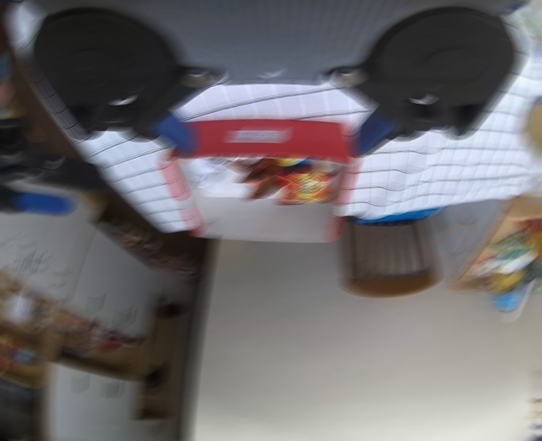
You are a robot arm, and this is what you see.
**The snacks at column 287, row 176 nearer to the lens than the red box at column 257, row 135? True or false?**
False.

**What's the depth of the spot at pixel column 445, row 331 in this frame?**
I'd say 837 millimeters.

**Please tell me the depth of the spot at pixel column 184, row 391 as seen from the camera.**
Roughly 2344 millimeters.

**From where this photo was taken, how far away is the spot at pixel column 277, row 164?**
433 millimeters, roughly.

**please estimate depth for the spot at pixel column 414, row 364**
Somewhere near 811 millimeters.

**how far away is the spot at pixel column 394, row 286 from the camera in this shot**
Roughly 1009 millimeters from the viewpoint.

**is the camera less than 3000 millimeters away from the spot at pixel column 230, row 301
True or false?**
True.

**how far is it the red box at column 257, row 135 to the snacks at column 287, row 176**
Close to 112 millimeters.

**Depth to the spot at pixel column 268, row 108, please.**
Around 385 millimeters.

